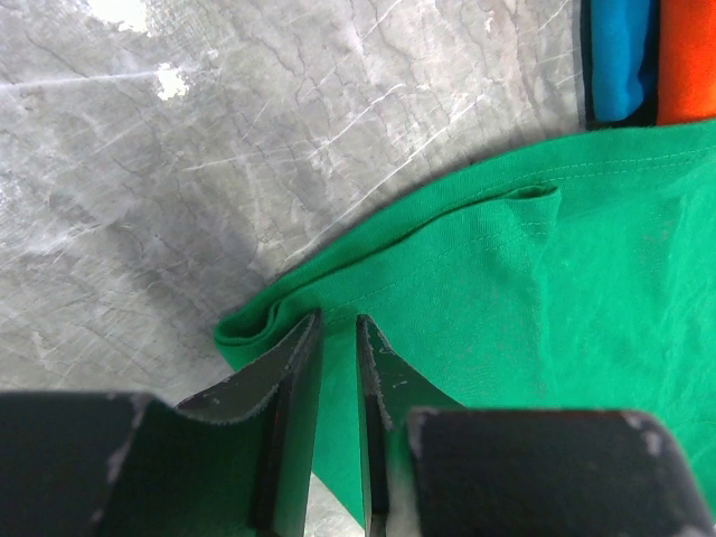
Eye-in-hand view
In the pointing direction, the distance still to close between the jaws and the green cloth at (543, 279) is 0.04 meters.
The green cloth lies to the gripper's right.
